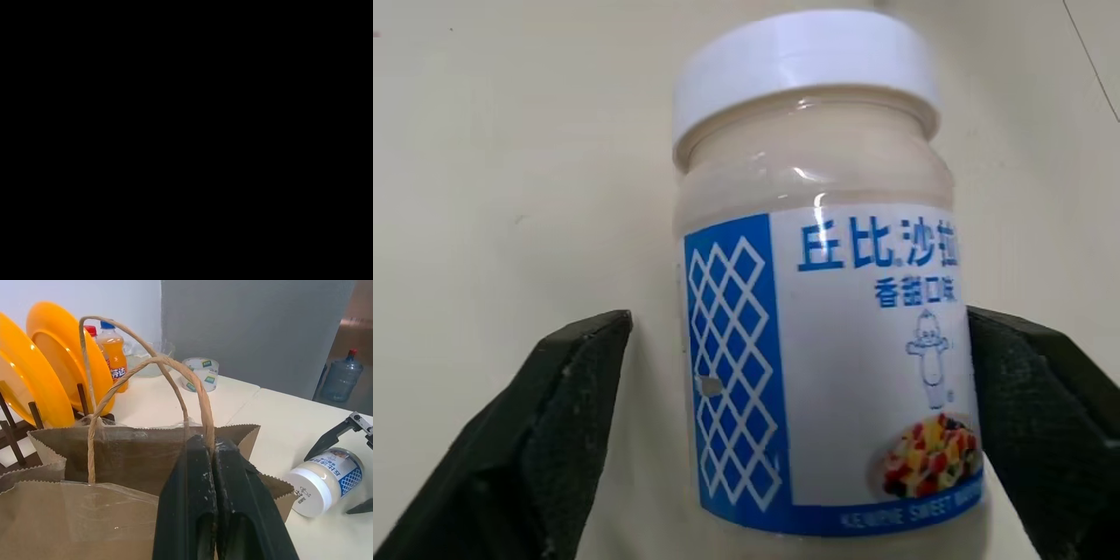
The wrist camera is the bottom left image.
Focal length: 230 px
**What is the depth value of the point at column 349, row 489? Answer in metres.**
The point at column 349, row 489 sits about 0.277 m away.

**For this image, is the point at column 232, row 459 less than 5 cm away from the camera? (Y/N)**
N

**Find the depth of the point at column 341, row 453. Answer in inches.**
11.7 in or so.

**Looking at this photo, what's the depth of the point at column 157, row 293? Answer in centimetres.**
Close to 72.5 cm.

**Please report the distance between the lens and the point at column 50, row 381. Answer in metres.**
Close to 0.271 m.

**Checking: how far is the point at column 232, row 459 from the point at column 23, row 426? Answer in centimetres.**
About 42.0 cm.

